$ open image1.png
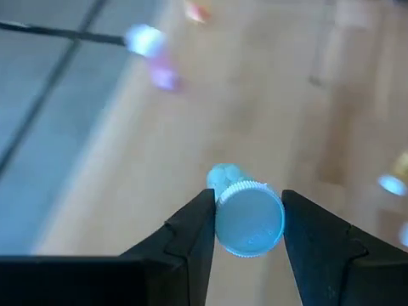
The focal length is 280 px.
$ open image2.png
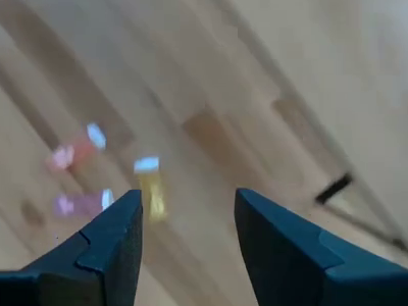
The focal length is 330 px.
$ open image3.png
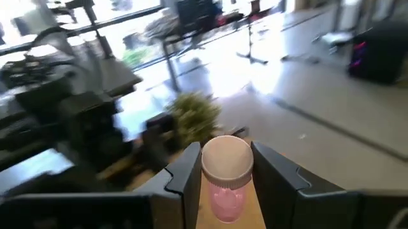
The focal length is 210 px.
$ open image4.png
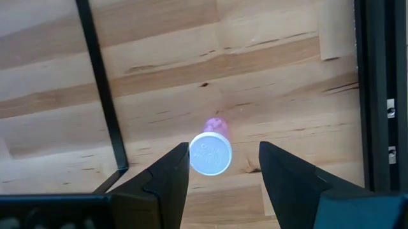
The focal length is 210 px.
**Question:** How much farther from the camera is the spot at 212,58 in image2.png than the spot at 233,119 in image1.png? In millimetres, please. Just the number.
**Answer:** 111

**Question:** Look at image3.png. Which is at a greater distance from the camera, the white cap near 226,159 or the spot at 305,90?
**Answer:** spot at 305,90

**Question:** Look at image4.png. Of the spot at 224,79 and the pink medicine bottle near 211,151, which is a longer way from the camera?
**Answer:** spot at 224,79

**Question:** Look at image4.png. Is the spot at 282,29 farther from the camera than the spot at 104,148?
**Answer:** No.

